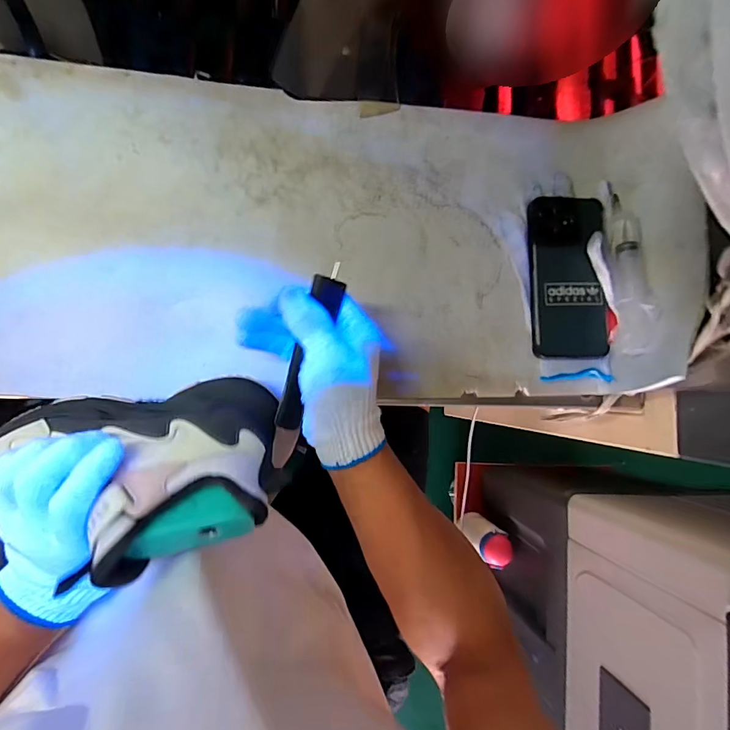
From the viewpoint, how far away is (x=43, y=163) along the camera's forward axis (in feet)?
1.247

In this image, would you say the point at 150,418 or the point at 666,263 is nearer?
the point at 150,418

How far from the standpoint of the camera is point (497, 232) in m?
0.446

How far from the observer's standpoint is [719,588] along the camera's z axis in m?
0.457

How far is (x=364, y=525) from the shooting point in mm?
374

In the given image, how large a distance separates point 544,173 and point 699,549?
0.471 metres

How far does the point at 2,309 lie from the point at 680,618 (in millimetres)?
775

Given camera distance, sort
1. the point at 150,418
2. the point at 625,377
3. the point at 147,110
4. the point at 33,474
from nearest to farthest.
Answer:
the point at 33,474
the point at 150,418
the point at 147,110
the point at 625,377

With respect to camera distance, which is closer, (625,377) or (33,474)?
(33,474)

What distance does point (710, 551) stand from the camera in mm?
499

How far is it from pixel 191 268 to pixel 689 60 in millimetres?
375

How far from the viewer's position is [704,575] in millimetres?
472

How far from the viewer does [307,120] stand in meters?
0.418

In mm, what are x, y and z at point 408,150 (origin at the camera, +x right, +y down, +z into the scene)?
(44, -218, 434)

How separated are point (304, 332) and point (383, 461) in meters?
0.124

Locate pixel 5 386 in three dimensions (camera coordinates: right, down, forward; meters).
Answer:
(-0.308, 0.018, 0.367)

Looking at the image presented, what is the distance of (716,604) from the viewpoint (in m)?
0.458

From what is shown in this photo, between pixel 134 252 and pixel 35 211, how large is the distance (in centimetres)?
8.9

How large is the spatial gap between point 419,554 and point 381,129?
0.405 m

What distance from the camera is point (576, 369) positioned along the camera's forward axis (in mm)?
443

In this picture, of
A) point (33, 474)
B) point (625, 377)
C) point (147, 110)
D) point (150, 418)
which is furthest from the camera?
point (625, 377)

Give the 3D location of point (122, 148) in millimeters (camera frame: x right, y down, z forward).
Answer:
(-222, -198, 391)
